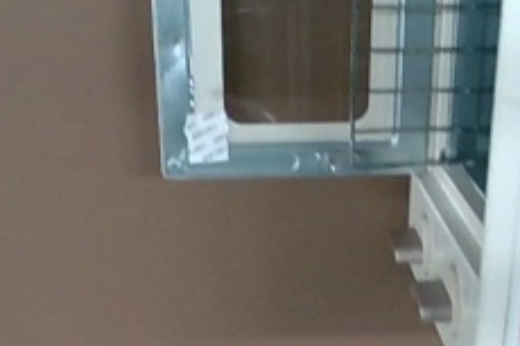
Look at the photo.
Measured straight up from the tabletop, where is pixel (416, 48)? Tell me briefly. Its height is 3.7 cm.
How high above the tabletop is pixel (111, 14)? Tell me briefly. It's 0.0 cm up.
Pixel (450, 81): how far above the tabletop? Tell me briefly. Its height is 4.8 cm.
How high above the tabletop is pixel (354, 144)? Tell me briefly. Its height is 3.8 cm.
